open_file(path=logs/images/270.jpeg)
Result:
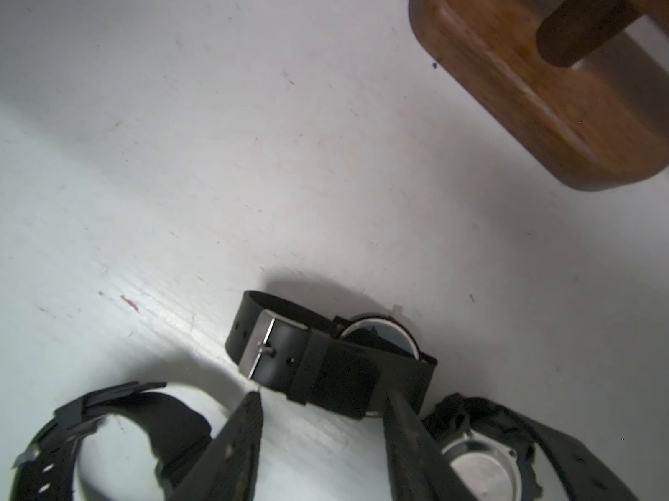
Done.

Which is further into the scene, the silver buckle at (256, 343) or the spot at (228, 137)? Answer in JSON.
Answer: {"result": "spot at (228, 137)"}
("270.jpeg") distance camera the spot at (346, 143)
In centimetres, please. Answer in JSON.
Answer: {"result_cm": 12.8}
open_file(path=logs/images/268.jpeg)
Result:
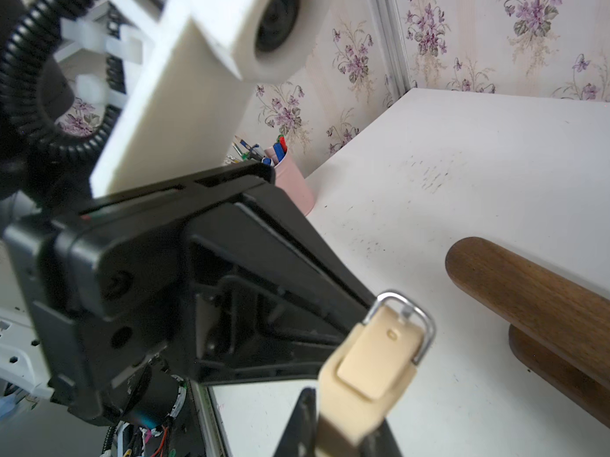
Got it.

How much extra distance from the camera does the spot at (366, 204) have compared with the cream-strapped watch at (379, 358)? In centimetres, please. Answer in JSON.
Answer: {"result_cm": 45.3}
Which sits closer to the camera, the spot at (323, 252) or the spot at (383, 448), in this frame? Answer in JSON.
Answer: {"result": "spot at (383, 448)"}
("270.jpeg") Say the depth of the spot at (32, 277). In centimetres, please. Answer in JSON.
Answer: {"result_cm": 11.6}
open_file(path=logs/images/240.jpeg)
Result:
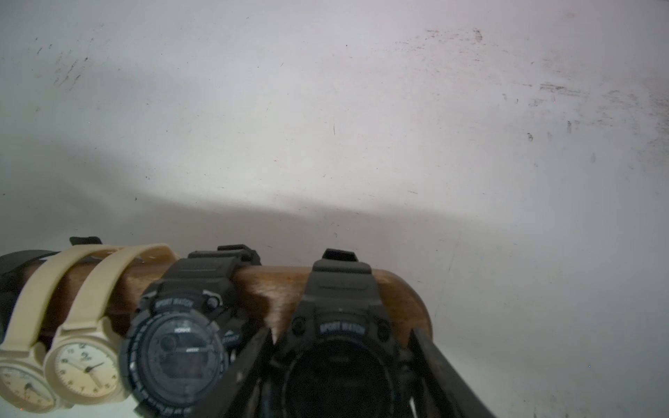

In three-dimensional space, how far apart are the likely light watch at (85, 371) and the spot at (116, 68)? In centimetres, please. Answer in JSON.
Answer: {"result_cm": 32.7}
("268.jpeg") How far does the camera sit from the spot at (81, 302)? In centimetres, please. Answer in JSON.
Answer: {"result_cm": 8.0}
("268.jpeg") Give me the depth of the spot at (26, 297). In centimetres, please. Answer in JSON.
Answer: {"result_cm": 8.2}
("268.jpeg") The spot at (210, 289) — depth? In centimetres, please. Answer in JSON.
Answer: {"result_cm": 9.5}
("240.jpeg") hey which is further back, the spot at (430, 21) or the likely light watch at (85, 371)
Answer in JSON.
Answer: {"result": "spot at (430, 21)"}
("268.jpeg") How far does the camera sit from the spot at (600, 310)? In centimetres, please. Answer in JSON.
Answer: {"result_cm": 18.6}
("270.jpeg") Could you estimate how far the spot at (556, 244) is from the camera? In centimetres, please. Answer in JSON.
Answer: {"result_cm": 13.6}
